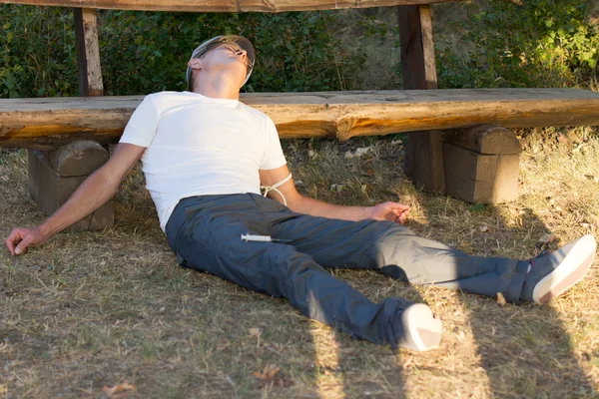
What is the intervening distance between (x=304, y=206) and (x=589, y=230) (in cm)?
161

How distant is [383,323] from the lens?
2.74 metres

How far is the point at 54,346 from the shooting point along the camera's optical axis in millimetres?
2795

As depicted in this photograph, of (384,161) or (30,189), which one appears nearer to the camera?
(30,189)

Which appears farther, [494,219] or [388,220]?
[494,219]

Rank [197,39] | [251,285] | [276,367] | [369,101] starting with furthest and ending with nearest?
[197,39]
[369,101]
[251,285]
[276,367]

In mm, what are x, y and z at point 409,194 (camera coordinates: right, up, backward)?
(707, 35, -5105)

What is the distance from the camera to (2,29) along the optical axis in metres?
5.79

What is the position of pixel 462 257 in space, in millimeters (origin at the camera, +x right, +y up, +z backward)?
(677, -242, -3305)

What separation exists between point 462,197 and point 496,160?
0.34 meters

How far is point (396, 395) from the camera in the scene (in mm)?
2480

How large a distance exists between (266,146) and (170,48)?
86.2 inches

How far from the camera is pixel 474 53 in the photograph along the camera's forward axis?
6699 millimetres

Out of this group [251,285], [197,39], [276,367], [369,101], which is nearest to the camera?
[276,367]

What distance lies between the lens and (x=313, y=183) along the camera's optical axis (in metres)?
5.29

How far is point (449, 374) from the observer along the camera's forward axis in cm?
261

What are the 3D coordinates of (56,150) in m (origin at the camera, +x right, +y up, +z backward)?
(-1.27, 0.26, -4.16)

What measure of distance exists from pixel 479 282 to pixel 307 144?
9.83ft

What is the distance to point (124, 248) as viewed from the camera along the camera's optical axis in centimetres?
397

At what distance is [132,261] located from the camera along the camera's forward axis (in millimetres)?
3762

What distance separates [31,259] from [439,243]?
1.86 meters

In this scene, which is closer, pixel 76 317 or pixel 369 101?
pixel 76 317

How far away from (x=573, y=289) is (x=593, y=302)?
0.39 feet
